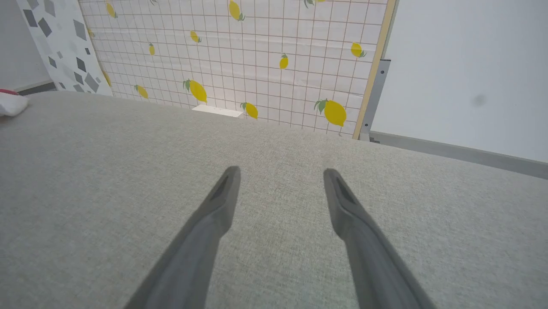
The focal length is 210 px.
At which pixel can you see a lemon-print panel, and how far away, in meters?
[257, 55], 0.760 meters

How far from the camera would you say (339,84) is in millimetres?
717

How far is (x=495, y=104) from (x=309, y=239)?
99.5cm

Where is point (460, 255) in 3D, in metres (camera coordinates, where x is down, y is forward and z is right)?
(0.072, 0.143, 0.130)

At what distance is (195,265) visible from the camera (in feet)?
0.210

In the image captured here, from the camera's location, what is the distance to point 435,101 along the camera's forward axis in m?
0.795

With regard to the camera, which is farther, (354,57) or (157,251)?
(354,57)

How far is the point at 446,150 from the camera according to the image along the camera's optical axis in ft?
2.856

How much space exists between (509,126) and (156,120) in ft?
3.727

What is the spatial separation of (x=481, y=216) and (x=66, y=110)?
547mm

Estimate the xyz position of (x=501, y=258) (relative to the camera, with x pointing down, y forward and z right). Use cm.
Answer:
(7.5, 14.2, 16.2)

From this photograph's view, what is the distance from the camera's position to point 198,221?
7.6 centimetres

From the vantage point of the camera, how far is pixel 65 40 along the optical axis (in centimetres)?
104.2

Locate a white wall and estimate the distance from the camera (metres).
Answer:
(471, 64), 0.698 metres

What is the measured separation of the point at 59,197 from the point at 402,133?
3.398 feet

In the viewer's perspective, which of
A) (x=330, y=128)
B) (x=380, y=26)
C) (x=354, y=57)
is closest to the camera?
(x=380, y=26)

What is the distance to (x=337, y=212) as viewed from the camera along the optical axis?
0.085m

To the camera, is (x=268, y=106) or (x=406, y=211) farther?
(x=268, y=106)

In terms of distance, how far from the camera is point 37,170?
0.196 metres
